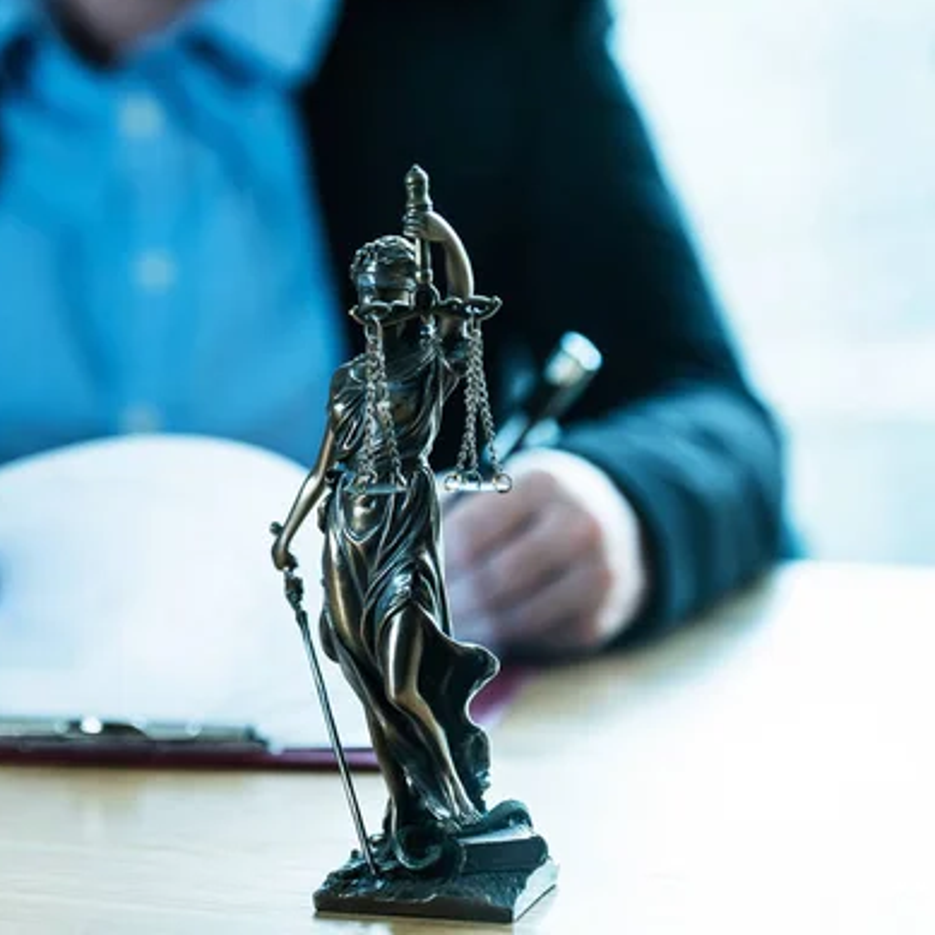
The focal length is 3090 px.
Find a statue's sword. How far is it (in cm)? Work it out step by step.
Pixel: (325, 703)
Edge pixels: (275, 525), (376, 876)
Size in the image = sqrt((376 - 275)^2 + (876 - 525)^2) = 365 px
Real size ≈ 10.5 cm
Distance from the camera = focal length * real size / size in the image = 3090 * 10.5 / 365 = 88.9 cm
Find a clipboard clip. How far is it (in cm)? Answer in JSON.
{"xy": [114, 731], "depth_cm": 109.2}
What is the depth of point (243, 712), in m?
1.099
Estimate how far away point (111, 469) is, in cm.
122.4
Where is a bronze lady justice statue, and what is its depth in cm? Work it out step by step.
Pixel: (412, 587)
Edge pixels: (412, 176), (433, 912)
Size in the image = sqrt((433 - 412)^2 + (912 - 176)^2) = 736 px
Real size ≈ 20.7 cm
Distance from the camera = focal length * real size / size in the image = 3090 * 20.7 / 736 = 86.9 cm
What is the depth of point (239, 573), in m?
1.162
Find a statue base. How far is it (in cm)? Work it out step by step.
Pixel: (453, 878)
Edge pixels: (316, 900), (549, 859)
Size in the image = sqrt((549 - 316)^2 + (900 - 859)^2) = 237 px
Real size ≈ 6.7 cm
Distance from the camera = focal length * real size / size in the image = 3090 * 6.7 / 237 = 87.4 cm
